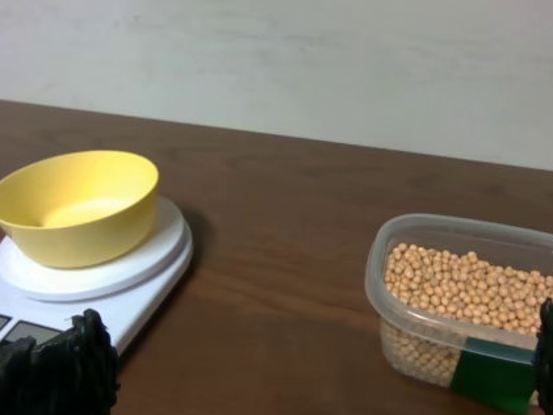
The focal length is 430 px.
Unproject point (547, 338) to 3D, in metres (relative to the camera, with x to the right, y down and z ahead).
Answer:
(0.060, 0.029, 0.089)

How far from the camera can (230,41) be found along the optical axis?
593 mm

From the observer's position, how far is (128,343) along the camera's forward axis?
29.5cm

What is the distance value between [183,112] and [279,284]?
40.3cm

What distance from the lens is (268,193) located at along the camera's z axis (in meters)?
0.489

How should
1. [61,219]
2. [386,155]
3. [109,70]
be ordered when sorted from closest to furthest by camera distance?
1. [61,219]
2. [386,155]
3. [109,70]

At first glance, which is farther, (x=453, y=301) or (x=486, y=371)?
(x=453, y=301)

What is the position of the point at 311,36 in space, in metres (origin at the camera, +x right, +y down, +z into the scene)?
(0.047, -0.225, 0.556)

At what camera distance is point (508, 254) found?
30.5 centimetres

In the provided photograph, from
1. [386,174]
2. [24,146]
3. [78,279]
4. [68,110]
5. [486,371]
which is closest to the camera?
[486,371]

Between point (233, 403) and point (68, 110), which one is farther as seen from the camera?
point (68, 110)

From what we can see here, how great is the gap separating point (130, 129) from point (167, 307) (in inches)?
15.70

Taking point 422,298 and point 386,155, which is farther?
point 386,155

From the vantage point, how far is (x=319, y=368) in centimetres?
28.7

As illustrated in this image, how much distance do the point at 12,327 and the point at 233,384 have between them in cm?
15.2

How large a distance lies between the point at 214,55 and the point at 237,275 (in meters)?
0.367

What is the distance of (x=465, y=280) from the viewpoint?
0.948 feet

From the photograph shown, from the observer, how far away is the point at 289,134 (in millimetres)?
633

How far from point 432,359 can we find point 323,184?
0.278 meters

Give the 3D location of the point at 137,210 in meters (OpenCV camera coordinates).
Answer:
(-0.099, 0.002, 0.316)

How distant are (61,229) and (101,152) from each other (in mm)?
110

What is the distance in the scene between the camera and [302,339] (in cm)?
30.9

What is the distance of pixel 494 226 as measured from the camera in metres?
0.307
